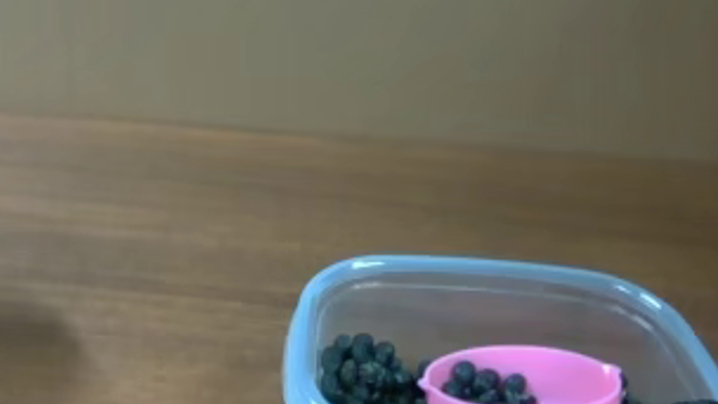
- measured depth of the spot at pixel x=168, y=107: 625 millimetres
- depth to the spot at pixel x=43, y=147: 573 millimetres
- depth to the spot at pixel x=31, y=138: 583 millimetres
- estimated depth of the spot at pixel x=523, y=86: 618 millimetres
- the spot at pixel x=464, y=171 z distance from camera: 597 millimetres
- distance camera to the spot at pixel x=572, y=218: 548 millimetres
